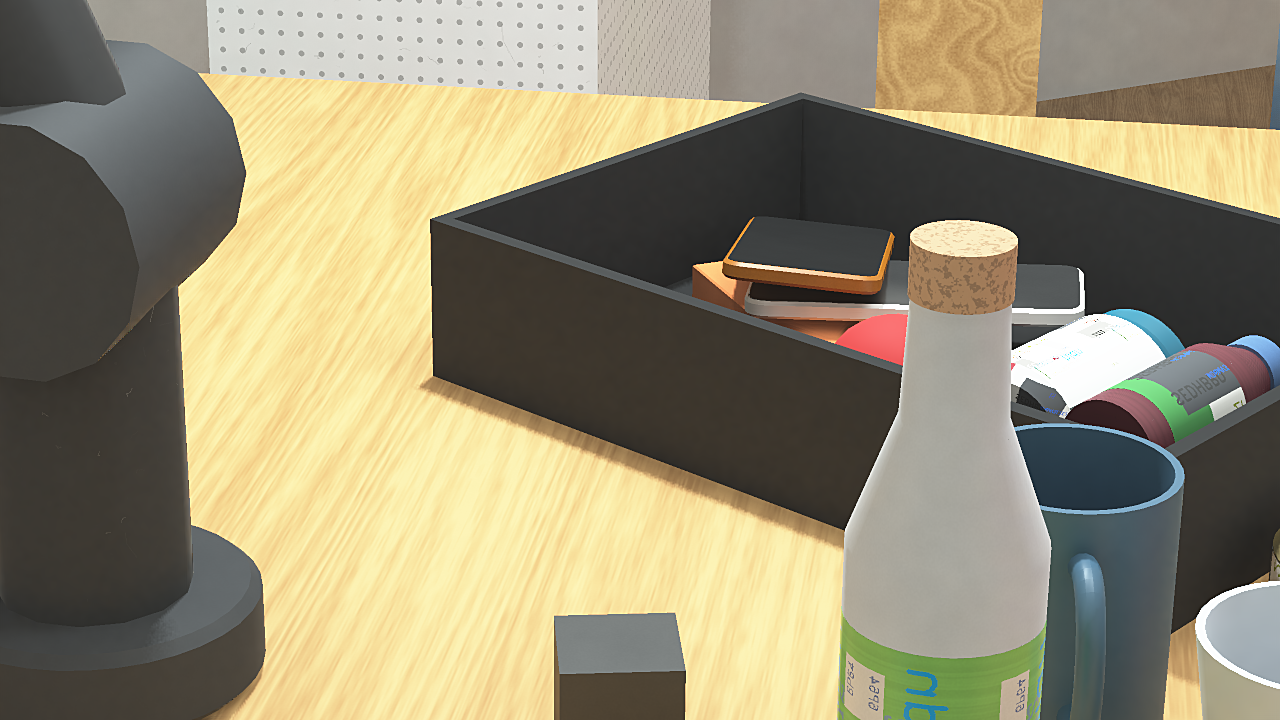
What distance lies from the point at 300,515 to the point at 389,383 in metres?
0.14

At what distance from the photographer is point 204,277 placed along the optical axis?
1.43 m

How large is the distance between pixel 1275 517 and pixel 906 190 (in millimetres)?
350

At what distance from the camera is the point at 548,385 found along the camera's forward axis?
4.147 feet

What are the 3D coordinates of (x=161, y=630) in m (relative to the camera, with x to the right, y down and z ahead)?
(-0.166, 0.094, 1.011)

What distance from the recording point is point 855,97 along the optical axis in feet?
14.77

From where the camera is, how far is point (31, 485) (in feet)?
3.26

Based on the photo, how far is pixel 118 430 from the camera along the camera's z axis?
0.99 meters

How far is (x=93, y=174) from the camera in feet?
3.04

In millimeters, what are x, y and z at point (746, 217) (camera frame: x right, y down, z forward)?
(53, -71, 1447)

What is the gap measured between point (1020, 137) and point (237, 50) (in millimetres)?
969

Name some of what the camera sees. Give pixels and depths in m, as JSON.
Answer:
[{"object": "bottle", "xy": [948, 509], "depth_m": 0.819}]

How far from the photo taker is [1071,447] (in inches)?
40.20

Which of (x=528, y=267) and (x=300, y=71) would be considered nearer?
(x=528, y=267)

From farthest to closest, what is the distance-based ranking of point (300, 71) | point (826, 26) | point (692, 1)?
point (826, 26) > point (692, 1) > point (300, 71)

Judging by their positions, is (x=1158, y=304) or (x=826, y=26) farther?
(x=826, y=26)

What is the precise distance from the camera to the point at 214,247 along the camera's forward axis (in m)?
1.03

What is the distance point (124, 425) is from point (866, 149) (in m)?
0.55
